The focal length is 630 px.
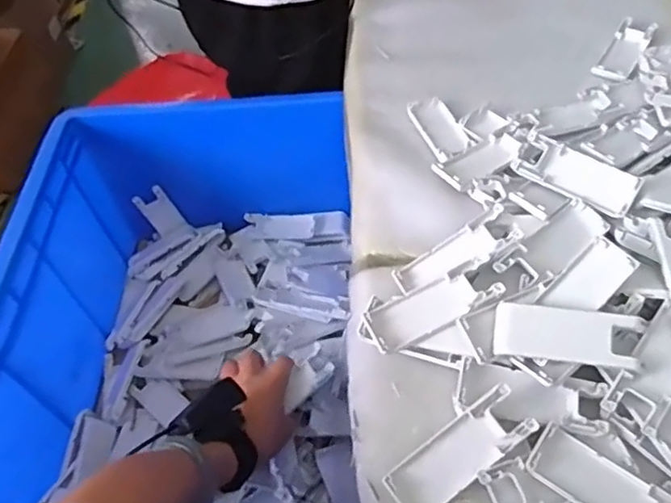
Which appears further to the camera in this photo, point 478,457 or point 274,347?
point 274,347

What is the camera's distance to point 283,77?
0.808m

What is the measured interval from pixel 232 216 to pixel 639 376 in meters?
0.614

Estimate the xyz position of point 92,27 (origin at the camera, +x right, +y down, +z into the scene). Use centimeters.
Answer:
(-74.7, -69.6, 207.7)

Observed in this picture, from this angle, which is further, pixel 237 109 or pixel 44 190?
pixel 237 109

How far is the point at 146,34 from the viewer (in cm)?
199.5

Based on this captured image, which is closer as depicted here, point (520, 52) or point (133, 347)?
point (520, 52)

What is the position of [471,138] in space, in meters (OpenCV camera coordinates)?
(0.136, -0.109, 0.602)

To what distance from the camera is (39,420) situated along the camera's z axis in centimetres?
66.9

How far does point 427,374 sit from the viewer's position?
1.502ft

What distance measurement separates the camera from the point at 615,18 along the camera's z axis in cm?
70.1

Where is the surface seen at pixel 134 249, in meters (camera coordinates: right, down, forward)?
(-0.275, 0.000, 0.909)

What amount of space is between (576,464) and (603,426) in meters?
0.034

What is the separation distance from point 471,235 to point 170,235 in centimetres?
52.7

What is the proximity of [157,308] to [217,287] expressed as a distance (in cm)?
8.0

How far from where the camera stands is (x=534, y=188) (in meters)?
0.532

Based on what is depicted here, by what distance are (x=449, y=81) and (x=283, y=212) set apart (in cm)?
32.8

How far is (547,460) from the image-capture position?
0.395m

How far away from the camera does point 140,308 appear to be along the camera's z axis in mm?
830

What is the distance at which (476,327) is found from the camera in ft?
1.482

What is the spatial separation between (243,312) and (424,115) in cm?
32.9

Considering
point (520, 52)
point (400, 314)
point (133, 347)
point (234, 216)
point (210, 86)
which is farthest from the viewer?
point (210, 86)

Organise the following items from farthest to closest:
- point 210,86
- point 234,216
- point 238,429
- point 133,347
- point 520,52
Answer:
point 210,86 → point 234,216 → point 133,347 → point 520,52 → point 238,429
